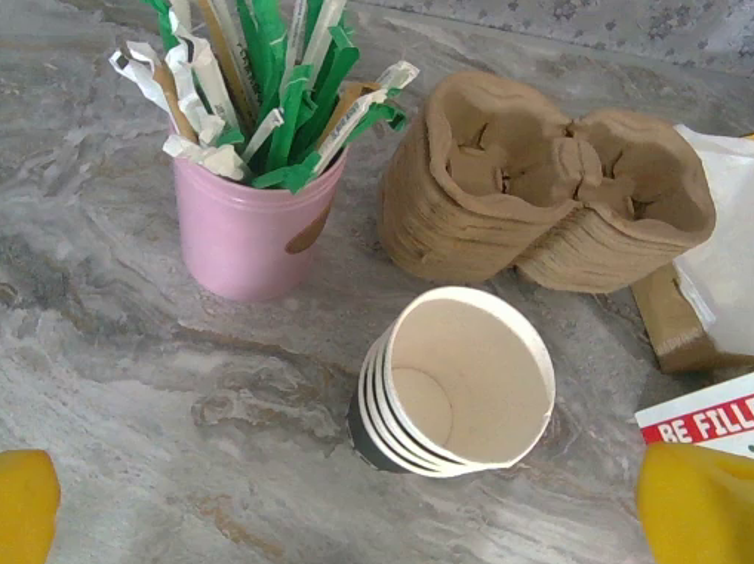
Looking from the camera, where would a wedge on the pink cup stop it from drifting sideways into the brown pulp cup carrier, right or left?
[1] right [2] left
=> 1
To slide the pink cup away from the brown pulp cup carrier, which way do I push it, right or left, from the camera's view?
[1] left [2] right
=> 1
